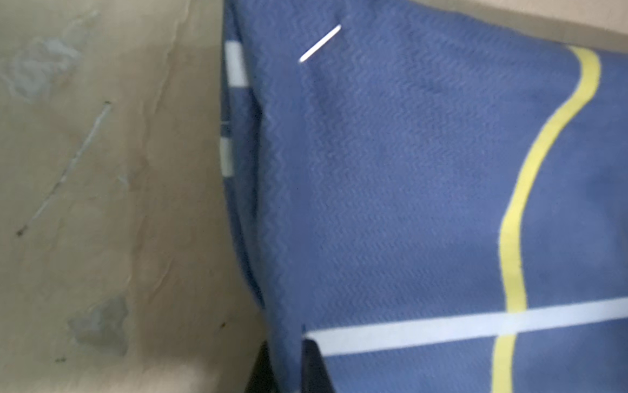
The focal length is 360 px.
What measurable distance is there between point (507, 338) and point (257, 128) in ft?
0.35

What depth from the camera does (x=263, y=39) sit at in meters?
0.09

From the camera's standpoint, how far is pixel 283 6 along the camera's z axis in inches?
3.52

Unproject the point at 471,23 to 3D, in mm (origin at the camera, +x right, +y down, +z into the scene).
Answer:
(47, -49, 105)

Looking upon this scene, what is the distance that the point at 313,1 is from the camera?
3.61 inches

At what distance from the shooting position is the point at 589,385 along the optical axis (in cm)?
14.6

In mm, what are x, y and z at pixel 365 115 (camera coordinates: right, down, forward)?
(14, -22, 101)

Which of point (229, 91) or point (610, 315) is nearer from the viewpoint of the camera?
point (229, 91)

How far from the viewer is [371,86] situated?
0.10 meters

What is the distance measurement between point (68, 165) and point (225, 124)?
41 mm

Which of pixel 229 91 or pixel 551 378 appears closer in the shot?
pixel 229 91

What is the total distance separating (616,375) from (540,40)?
0.394 feet

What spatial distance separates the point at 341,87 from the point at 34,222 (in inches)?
3.43

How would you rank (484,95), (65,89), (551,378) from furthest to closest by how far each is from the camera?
(551,378)
(484,95)
(65,89)

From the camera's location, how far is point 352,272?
0.11 meters

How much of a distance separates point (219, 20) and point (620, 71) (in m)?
0.13

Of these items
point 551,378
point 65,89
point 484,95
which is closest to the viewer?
point 65,89

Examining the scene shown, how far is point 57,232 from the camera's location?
9.4 centimetres

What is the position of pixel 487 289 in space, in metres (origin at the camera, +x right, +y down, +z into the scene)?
(0.056, 0.027, 0.124)

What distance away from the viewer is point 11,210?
9.0 centimetres

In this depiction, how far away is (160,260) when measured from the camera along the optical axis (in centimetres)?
10.4

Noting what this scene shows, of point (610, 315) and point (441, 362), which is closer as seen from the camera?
point (441, 362)
